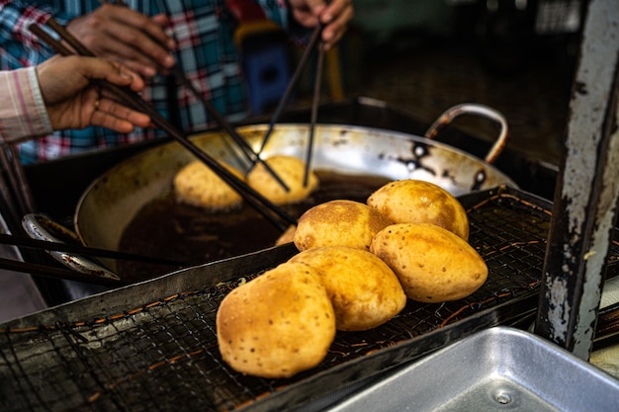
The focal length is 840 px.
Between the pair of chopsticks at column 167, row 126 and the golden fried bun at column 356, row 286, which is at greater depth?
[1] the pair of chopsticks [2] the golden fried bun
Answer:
1
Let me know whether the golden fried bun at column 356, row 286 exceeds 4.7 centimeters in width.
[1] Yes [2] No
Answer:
1
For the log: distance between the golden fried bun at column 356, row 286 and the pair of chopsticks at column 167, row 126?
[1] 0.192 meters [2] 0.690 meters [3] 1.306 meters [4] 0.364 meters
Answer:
4
